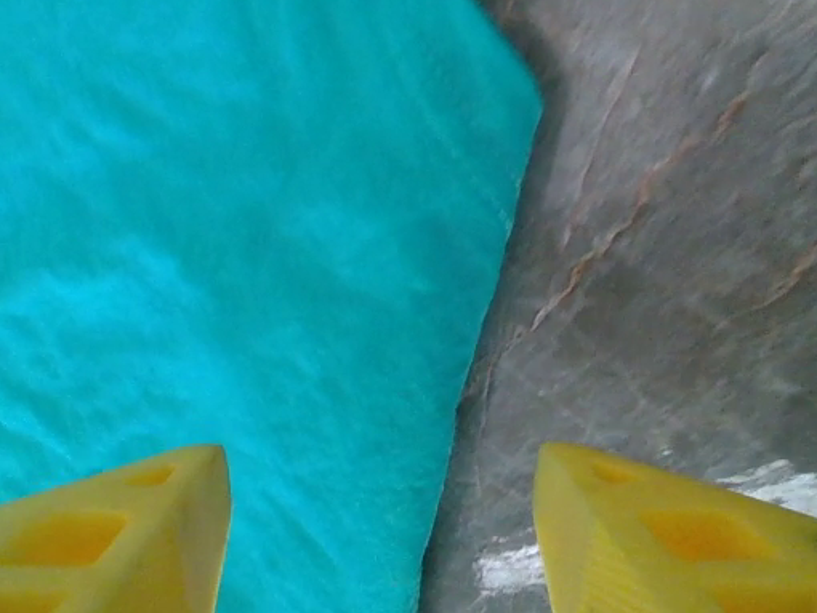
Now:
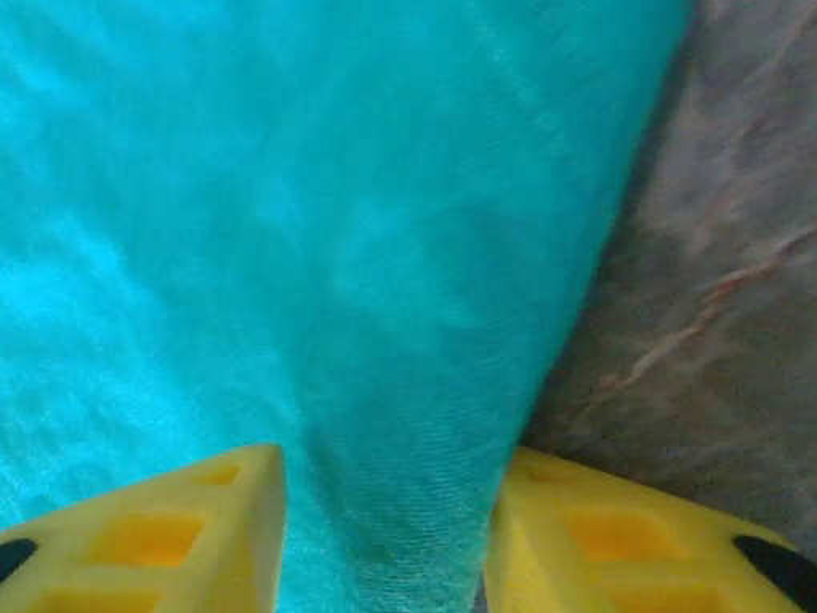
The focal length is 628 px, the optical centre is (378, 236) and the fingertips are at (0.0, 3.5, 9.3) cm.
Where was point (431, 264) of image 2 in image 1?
[404, 256]
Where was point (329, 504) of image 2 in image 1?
[340, 427]
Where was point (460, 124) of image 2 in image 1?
[417, 168]
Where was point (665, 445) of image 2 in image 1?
[556, 368]
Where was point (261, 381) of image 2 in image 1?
[288, 346]
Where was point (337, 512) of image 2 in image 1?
[346, 430]
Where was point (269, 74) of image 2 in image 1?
[289, 134]
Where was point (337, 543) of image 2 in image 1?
[346, 452]
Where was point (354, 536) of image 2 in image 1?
[359, 442]
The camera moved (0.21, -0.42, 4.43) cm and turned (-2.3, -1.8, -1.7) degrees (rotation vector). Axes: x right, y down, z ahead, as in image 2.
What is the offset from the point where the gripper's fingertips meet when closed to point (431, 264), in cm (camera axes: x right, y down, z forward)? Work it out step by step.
Same point in image 1: (404, 256)
Lens distortion: small
Corrected for the turn = (404, 256) rotated by (2.3, 1.8, 1.7) degrees = (424, 232)
Shift in y = 232 - 264 = -32 px
Pixels from centre = 232 - 236 = -4 px
Depth = (focal length * move down - pixels from centre * move ahead) / shift = (628 * (-0.42) - (-4) * 4.43) / (-32) = (-263.76 - (-17.72)) / (-32) = -246.04 / (-32) = 7.7 cm
Right of the camera = (x - centre x) * depth / focal length = (431 - 378) * 7.7 / 628 = 0.6 cm
Down from the camera = (y - centre y) * depth / focal length = (264 - 236) * 7.7 / 628 = 0.3 cm
From the fingertips = (right, down, depth) - fingertips = (0.6, 0.3, 7.7) - (0.0, 3.5, 9.3) = (0.6, -3.2, -1.6) cm
Between the fingers? no
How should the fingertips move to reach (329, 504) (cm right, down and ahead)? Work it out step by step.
Same point in image 1: (340, 427)
Lens distortion: small
Corrected for the turn = (340, 427) rotated by (2.3, 1.8, 1.7) degrees = (355, 399)
Shift in y = 399 - 504 = -105 px
Pixels from centre = 399 - 236 = 163 px
Depth = (focal length * move down - pixels from centre * move ahead) / shift = (628 * (-0.42) - 163 * 4.43) / (-105) = (-263.76 - 722.09) / (-105) = -985.85 / (-105) = 9.4 cm
Right of the camera = (x - centre x) * depth / focal length = (329 - 378) * 9.4 / 628 = -0.7 cm
Down from the camera = (y - centre y) * depth / focal length = (504 - 236) * 9.4 / 628 = 4.0 cm
From the fingertips = (right, down, depth) - fingertips = (-0.7, 4.0, 9.4) - (0.0, 3.5, 9.3) = (-0.7, 0.5, 0.1) cm
Between the fingers? yes
